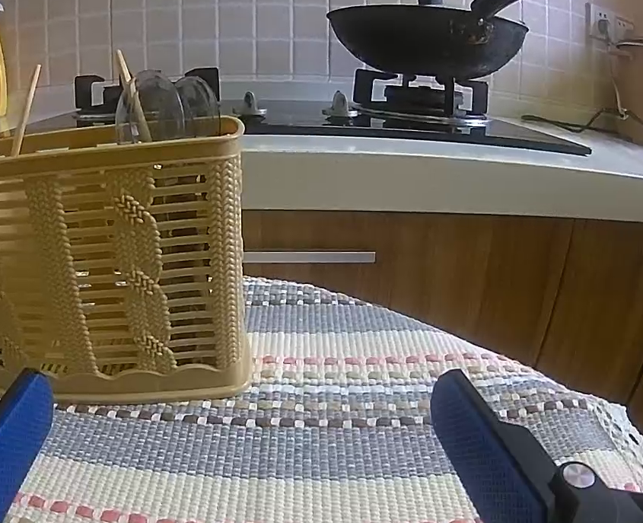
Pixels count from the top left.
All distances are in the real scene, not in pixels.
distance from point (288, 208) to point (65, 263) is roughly 21.4 cm
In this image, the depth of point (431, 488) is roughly 20.3 cm.
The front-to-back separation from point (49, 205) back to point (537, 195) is 22.1 cm.
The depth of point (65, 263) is 20.2 cm.
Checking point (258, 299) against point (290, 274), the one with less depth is point (258, 299).
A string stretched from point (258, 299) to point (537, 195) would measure 27.7 cm.
